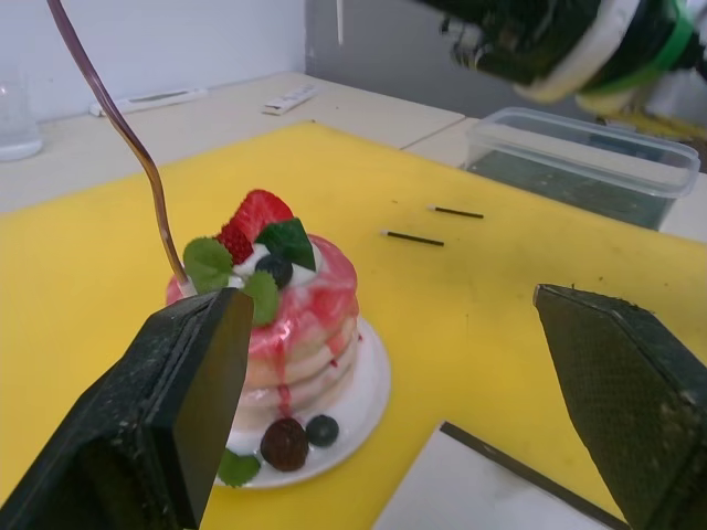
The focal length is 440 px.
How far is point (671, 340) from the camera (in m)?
0.068
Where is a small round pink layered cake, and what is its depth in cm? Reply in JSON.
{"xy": [303, 352], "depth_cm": 18.3}
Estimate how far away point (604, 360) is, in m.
0.075
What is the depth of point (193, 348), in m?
0.068
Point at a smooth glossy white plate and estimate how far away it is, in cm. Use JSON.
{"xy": [359, 407], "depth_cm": 20.4}
